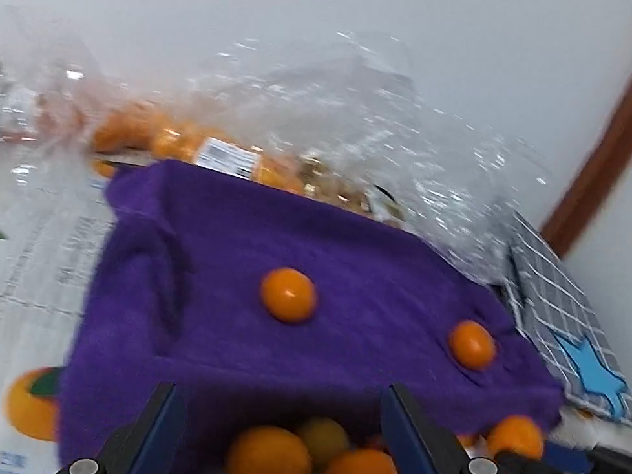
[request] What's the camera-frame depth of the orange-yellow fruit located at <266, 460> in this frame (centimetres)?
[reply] About 14.5 centimetres
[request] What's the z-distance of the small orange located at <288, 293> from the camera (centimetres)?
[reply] About 24.0 centimetres
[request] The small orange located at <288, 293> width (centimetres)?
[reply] About 3.4 centimetres
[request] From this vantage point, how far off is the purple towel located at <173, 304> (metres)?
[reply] About 0.199 metres
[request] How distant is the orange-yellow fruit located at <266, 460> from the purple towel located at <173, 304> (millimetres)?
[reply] About 93 millimetres
